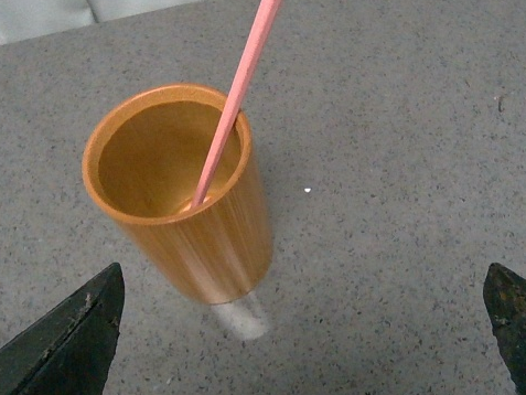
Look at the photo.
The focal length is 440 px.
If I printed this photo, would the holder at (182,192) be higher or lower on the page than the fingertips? higher
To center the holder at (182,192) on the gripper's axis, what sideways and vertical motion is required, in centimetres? left by 5.8 / down by 8.0
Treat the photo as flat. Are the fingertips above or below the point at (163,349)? above
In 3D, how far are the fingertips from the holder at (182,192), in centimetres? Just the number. 19.1
